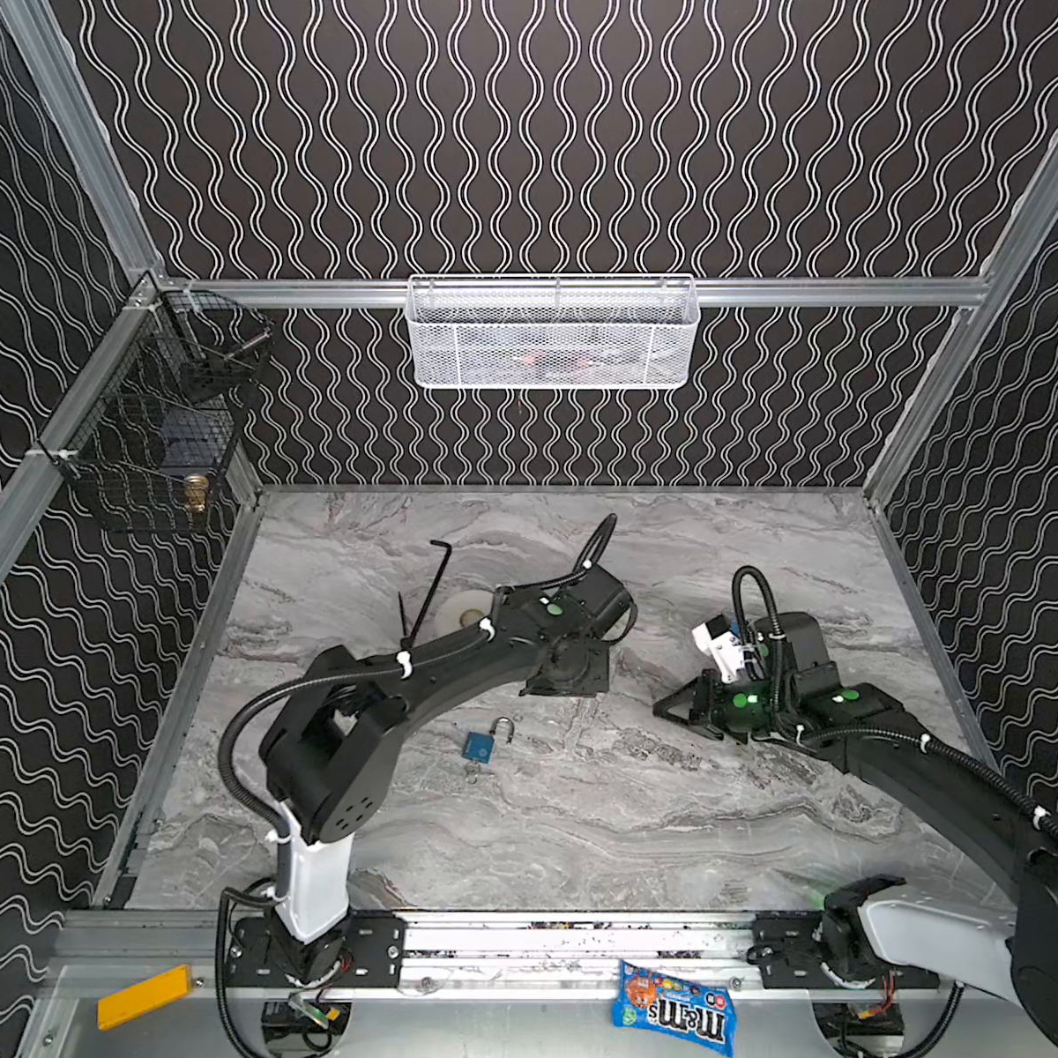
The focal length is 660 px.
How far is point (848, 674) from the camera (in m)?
0.991
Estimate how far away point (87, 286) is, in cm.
82.1
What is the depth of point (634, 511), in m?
1.197
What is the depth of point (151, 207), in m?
0.870
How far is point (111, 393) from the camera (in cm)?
79.3
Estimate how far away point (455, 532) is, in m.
1.157
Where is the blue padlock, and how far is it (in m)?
(477, 746), 0.909 m
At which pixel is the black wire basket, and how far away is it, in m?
(161, 436), 0.925 m
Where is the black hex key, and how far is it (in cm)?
(438, 575), 109.8 cm
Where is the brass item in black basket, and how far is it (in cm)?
(193, 483), 82.4 cm
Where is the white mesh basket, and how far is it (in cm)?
(608, 339), 95.8 cm
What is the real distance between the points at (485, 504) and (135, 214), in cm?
65.5
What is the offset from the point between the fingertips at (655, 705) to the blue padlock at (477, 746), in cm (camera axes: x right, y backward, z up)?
-23.1, -7.7, -7.3
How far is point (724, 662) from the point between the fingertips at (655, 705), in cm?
10.9
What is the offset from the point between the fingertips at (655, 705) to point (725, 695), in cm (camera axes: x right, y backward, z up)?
6.2, 8.7, 3.1
